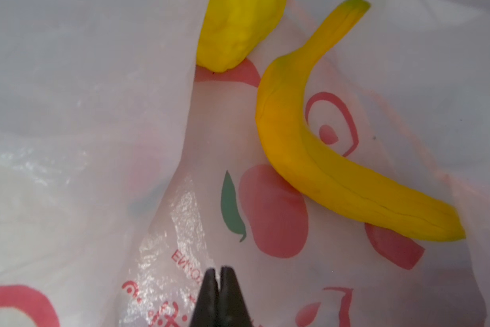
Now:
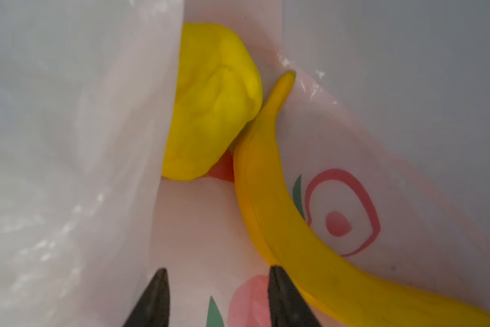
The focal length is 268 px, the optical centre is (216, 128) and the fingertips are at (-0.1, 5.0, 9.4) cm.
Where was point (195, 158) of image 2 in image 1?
[227, 45]
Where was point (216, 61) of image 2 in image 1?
out of view
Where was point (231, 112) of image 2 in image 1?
out of view
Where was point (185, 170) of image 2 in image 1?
[217, 55]
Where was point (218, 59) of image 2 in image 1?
out of view
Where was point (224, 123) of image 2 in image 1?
[259, 4]
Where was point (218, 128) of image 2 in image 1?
[255, 7]
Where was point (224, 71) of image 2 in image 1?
out of view
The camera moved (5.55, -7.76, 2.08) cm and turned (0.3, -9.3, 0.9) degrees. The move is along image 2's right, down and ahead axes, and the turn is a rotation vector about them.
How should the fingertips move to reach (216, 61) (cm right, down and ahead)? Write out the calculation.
Same point in image 1: out of view, so can't triangulate
Depth by eye ≈ 14.7 cm
Right of the camera ≈ 0.0 cm
Down from the camera ≈ -3.4 cm
Offset = (right, down, depth) − fingertips = (0.0, -3.4, 14.7) − (-0.1, 5.0, 9.4) = (0.1, -8.4, 5.3) cm
Is that point where the fingertips would close? no
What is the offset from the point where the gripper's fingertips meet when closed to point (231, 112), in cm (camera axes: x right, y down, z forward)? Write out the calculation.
Same point in image 1: out of view, so can't triangulate
Depth by eye ≈ 15.0 cm
Right of the camera = (x − centre x) × depth ÷ focal length = (231 − 216) × 15.0 ÷ 268 = 0.8 cm
Down from the camera = (y − centre y) × depth ÷ focal length = (112 − 128) × 15.0 ÷ 268 = -0.9 cm
Offset = (right, down, depth) − fingertips = (0.8, -0.9, 15.0) − (-0.1, 5.0, 9.4) = (0.9, -5.9, 5.6) cm
Is that point where the fingertips would close? no
